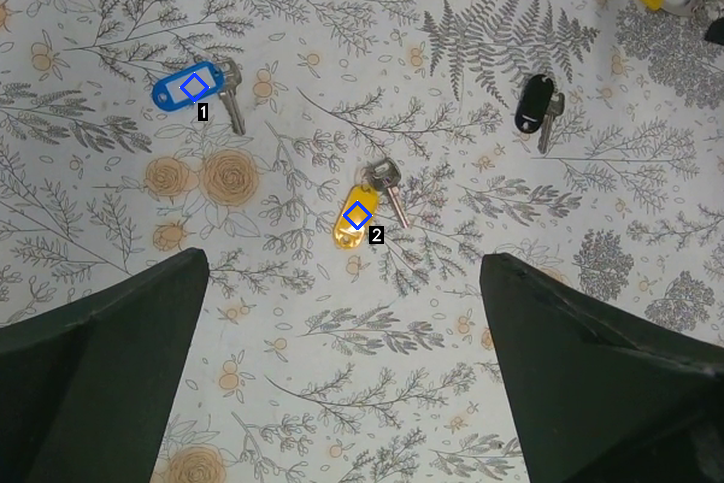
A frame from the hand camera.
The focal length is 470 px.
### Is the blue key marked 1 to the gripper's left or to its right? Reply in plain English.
Left, that's it.

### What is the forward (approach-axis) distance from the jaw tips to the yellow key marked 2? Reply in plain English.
Looks like 127 mm.

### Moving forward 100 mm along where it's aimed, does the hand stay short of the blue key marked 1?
Yep.

